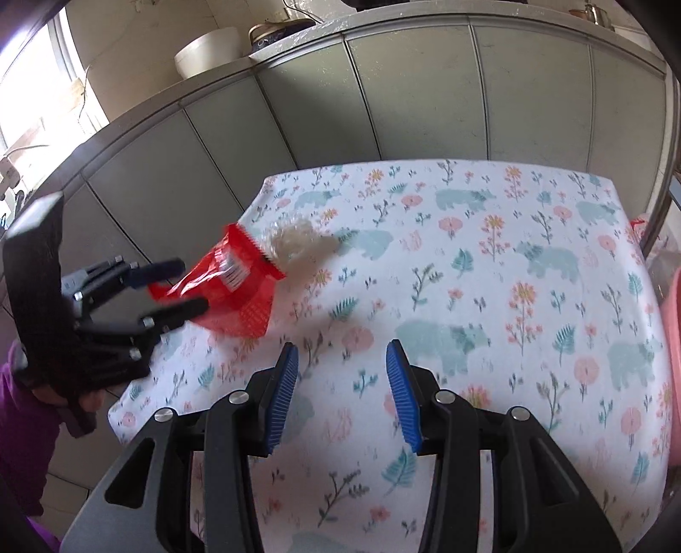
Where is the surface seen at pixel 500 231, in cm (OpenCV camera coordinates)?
(14.6, -4.5, 20.9)

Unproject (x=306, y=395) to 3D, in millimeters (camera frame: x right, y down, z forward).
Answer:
(-26, 81, 169)

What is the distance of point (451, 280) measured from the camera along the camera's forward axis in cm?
19.5

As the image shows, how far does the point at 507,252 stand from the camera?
7.60 inches

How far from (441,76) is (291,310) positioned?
818 mm

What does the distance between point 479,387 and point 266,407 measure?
0.129 metres

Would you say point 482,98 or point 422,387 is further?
point 482,98

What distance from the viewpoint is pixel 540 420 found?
0.108 metres

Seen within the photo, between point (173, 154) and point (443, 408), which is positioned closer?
point (443, 408)

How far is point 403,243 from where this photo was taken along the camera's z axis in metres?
0.235

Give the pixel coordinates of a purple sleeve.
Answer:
(25, 425)

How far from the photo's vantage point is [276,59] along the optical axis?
2.211ft

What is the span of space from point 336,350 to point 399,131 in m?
0.860

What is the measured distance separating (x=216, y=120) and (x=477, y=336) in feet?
2.946

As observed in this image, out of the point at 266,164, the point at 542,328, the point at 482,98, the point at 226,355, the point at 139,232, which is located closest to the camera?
the point at 542,328

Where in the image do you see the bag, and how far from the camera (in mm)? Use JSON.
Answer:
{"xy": [230, 288], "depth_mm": 177}

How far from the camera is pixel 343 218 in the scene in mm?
285

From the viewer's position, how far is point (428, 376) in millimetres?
92

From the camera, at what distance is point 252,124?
798 mm
